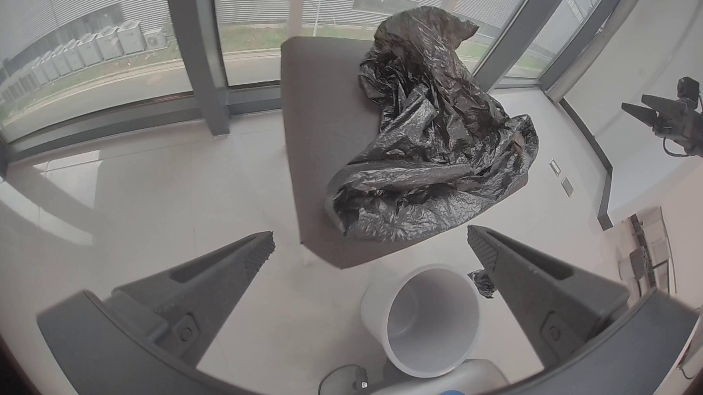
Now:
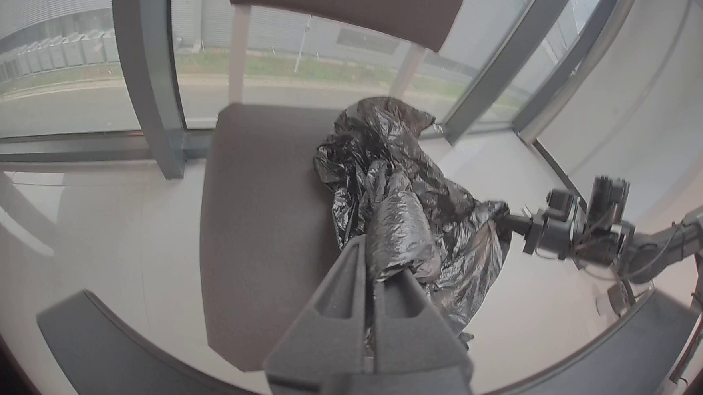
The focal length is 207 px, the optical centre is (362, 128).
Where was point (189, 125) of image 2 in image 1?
[231, 83]
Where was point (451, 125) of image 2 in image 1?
[480, 79]
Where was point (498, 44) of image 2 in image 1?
out of view
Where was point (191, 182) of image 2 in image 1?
[237, 135]
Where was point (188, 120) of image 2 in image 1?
[229, 78]
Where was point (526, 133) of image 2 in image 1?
[553, 91]
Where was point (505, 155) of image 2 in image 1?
[532, 112]
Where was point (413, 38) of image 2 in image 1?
out of view
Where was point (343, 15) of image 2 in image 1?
out of view
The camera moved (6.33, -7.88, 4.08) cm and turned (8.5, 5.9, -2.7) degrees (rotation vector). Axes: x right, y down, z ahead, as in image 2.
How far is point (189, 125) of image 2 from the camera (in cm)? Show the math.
Same point in image 1: (231, 83)
Lens distortion: too large to triangulate
Depth by eye ~ 59.8 cm
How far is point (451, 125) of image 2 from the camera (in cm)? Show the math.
Same point in image 1: (480, 79)
Lens distortion: too large to triangulate
Depth by eye ~ 127.9 cm
